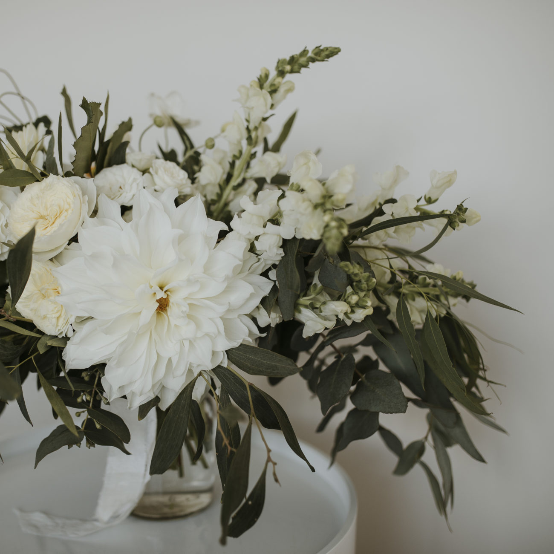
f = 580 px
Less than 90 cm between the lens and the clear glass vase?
yep
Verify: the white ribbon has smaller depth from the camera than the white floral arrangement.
nope
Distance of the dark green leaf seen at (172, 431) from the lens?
47.1 cm
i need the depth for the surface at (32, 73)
85.1 cm
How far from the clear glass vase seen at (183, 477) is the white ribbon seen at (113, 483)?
8.2 cm
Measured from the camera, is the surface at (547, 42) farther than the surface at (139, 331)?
yep
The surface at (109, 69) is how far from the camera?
83.8 cm
